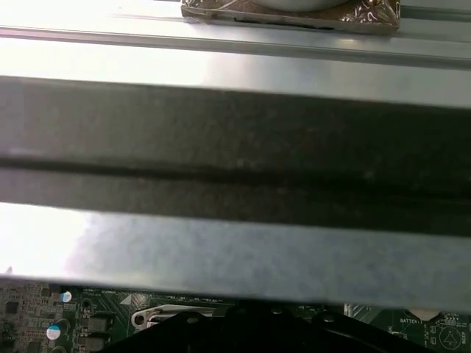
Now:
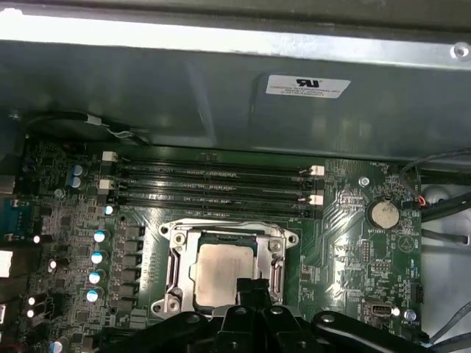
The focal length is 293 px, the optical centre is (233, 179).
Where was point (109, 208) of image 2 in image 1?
[67, 295]
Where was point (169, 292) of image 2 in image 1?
out of view
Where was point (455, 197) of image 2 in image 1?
out of view
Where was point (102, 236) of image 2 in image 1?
[57, 332]
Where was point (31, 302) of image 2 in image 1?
out of view
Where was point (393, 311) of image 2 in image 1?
out of view
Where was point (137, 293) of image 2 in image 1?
out of view
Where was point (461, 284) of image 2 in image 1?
out of view
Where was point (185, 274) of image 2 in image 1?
out of view
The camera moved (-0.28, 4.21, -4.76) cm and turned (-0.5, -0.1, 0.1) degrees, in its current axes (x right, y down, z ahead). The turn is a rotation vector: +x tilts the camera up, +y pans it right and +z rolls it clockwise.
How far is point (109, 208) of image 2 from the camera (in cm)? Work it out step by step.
Same point in image 1: (67, 295)
Lens distortion: small
With the camera's turn undone = (67, 295) rotated by (0.5, 0.1, -0.1) degrees = (68, 292)
Parallax in y = 292 - 208 = 84 px
Pixels from centre = 292 - 179 = 113 px
Depth = (focal length × move down - pixels from centre × move ahead) / parallax = (293 × 4.21 - 113 × (-4.76)) / 84 = (1233.53 - (-537.88)) / 84 = 1771.41 / 84 = 21.1 cm
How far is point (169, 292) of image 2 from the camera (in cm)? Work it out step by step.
Same point in image 1: out of view, so can't triangulate
Depth by eye ≈ 20.6 cm
